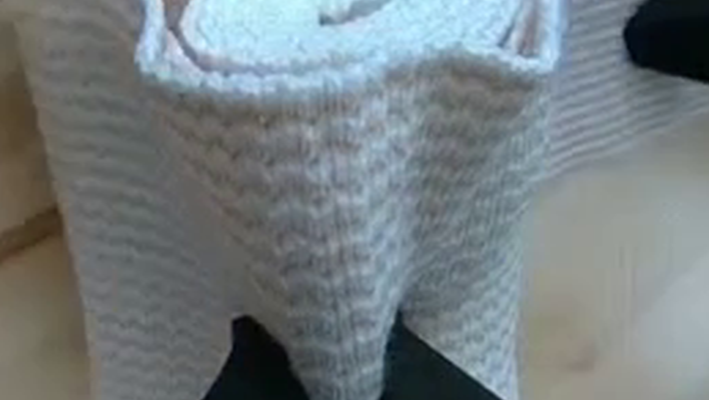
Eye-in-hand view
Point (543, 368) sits 0.24 m from the camera.
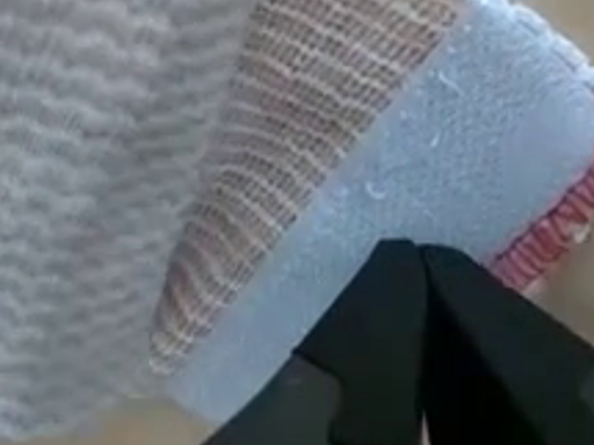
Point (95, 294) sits 0.12 m from the camera.
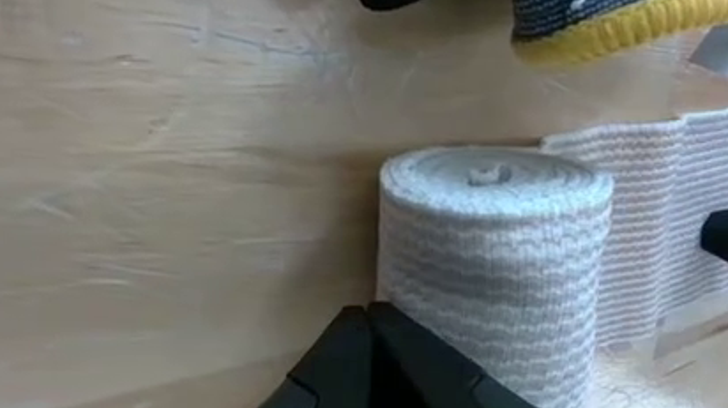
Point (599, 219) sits 0.11 m from the camera.
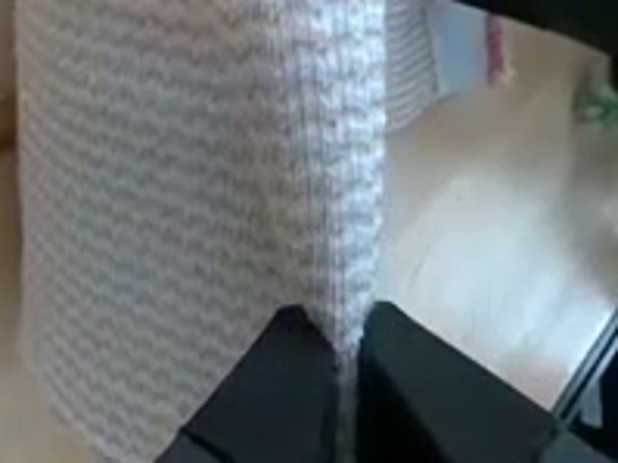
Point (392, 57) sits 0.27 m from the camera.
